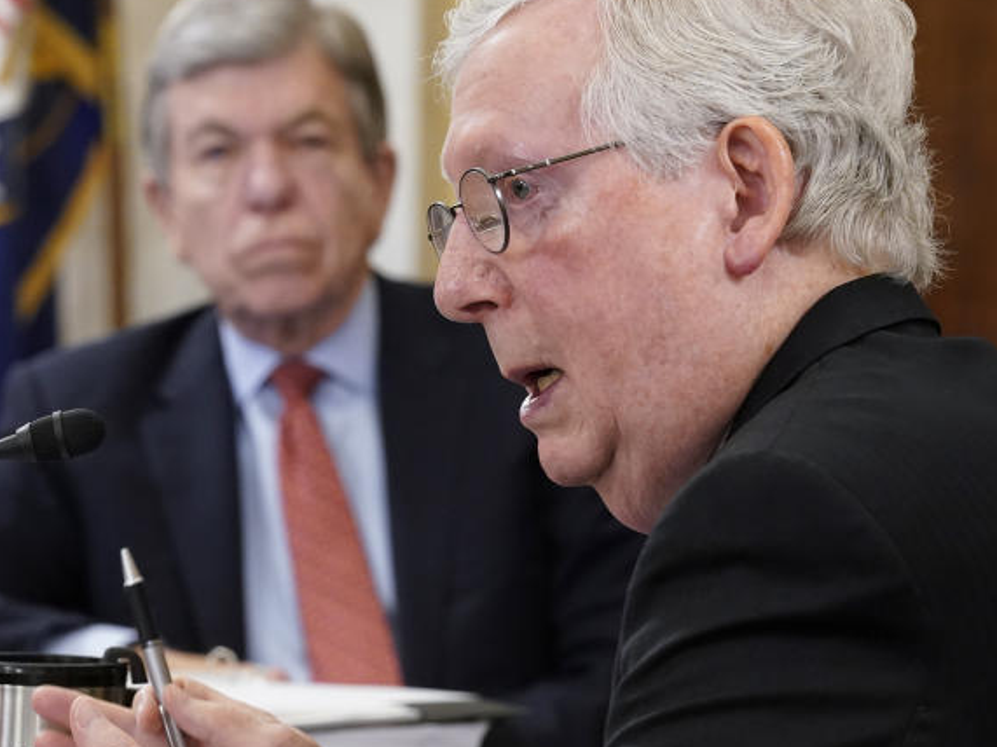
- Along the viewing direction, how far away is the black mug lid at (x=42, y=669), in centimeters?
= 148.3
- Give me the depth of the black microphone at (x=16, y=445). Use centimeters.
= 150.5
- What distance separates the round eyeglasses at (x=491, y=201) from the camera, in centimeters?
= 148.9
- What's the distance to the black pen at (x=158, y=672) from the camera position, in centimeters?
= 146.7
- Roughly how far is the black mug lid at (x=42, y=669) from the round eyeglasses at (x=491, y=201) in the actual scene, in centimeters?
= 29.6
